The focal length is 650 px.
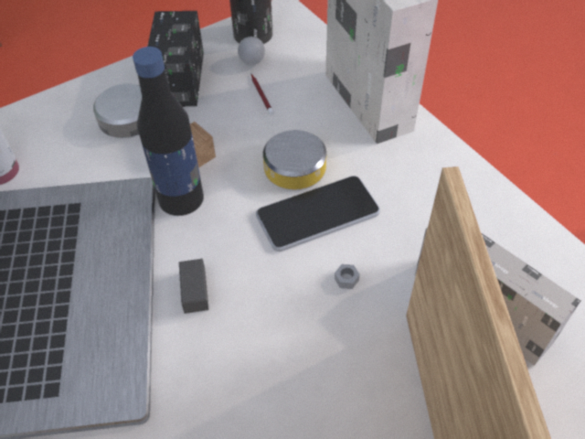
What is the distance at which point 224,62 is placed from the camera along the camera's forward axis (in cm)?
102.3

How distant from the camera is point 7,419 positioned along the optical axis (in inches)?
25.95

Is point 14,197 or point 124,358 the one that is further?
point 14,197

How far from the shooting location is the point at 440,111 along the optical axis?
6.384 ft

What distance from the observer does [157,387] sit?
27.18 inches

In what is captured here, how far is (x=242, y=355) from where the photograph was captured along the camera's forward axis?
0.71 metres

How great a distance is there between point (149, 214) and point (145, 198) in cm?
2.9

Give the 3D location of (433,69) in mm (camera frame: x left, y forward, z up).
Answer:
(-452, 2063, 478)

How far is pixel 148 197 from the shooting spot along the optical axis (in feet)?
2.75

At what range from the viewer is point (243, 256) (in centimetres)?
79.3

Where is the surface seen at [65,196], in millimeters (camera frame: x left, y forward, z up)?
(296, 842, 30)

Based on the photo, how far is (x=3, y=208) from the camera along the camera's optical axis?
2.724 ft

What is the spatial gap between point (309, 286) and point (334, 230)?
0.09 m

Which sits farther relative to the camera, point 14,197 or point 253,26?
point 253,26

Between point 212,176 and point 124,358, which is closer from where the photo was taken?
point 124,358

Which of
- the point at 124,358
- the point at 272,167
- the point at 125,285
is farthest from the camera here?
the point at 272,167

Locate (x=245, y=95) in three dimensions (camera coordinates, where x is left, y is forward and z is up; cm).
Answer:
(7.1, 97.4, 18.7)

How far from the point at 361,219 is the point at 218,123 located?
26.9 centimetres

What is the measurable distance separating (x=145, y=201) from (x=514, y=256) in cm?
45.5

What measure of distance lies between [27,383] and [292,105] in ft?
1.71

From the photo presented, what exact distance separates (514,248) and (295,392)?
0.33 m

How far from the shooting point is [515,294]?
0.65 m

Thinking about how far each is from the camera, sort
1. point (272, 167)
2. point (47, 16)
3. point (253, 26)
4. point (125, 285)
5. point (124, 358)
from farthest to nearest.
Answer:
point (47, 16), point (253, 26), point (272, 167), point (125, 285), point (124, 358)
